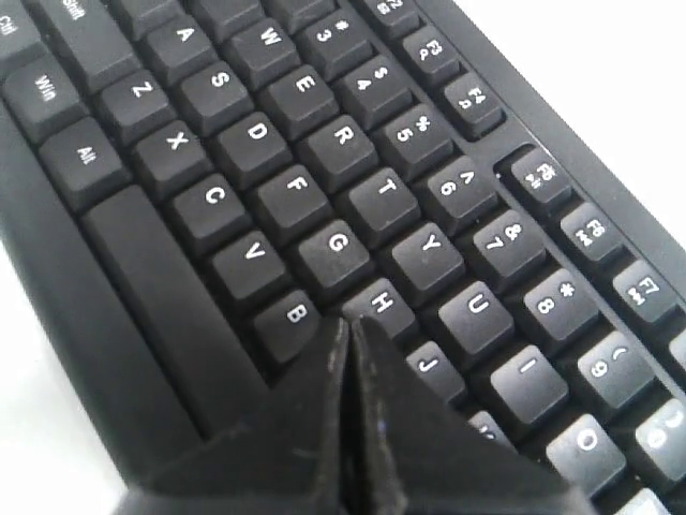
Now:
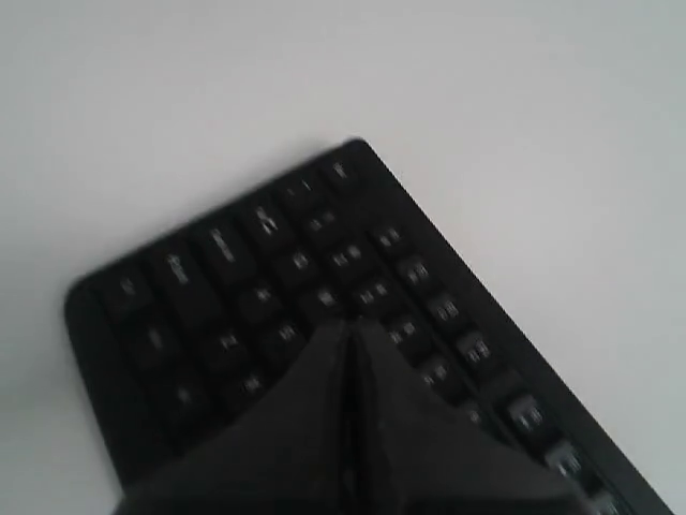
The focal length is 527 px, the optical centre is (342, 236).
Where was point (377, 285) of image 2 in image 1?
[337, 18]
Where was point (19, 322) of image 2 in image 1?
out of view
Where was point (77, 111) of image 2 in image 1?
out of view
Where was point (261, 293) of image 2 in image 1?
[181, 28]
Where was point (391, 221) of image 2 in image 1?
out of view
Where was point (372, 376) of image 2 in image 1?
on the gripper
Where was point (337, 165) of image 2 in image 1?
out of view
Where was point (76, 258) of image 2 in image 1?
out of view
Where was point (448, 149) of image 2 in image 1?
out of view
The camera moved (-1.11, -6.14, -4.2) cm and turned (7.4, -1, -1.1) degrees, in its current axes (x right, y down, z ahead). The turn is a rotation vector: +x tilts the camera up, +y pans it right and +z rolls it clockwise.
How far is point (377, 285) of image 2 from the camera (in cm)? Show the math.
Match in image 1: (337, 18)
Lens distortion: small
Corrected for the turn = (337, 18) rotated by (-7.4, 1, 1.1) degrees = (350, 94)
Parallax in y = 94 − 285 = -191 px
Pixels from centre = 94 − 236 = -142 px
Depth = (focal length × move down − pixels from centre × move ahead) / parallax = (527 × (-6.14) − (-142) × (-4.2)) / (-191) = (-3235.78 − 596.4) / (-191) = -3832.18 / (-191) = 20.1 cm
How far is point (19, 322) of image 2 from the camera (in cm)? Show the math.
Match in image 1: out of view, so can't triangulate
Depth by eye ≈ 21.3 cm
